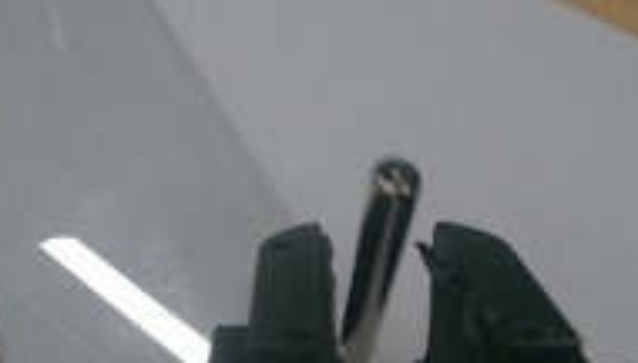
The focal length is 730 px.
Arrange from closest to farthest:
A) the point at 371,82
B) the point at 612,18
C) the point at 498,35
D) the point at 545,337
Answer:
the point at 545,337, the point at 371,82, the point at 498,35, the point at 612,18

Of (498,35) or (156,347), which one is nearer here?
(156,347)

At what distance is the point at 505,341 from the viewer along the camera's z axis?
0.07 meters

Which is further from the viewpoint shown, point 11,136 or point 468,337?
point 11,136

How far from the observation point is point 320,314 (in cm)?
8.0

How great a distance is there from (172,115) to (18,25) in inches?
2.29

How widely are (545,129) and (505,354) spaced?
142mm

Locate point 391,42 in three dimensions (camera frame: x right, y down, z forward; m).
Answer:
(0.022, -0.042, 0.224)

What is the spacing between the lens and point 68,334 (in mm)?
144

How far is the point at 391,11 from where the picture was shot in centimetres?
23.4

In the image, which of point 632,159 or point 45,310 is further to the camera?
point 632,159

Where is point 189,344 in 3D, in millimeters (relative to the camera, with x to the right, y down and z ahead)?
(-26, 33, 146)

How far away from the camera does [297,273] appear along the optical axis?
8.9 cm

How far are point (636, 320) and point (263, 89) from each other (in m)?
0.11

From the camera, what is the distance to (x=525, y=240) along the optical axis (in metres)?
0.17

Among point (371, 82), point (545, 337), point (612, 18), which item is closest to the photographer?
point (545, 337)

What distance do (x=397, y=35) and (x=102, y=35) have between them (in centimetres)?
8.7

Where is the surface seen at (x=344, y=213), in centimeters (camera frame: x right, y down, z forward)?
(0.6, 0.8, 17.5)

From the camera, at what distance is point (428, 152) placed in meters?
0.19

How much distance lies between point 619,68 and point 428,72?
0.06 m

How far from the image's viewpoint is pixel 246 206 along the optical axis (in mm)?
173

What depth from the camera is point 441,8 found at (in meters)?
0.24

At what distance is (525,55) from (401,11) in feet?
0.13
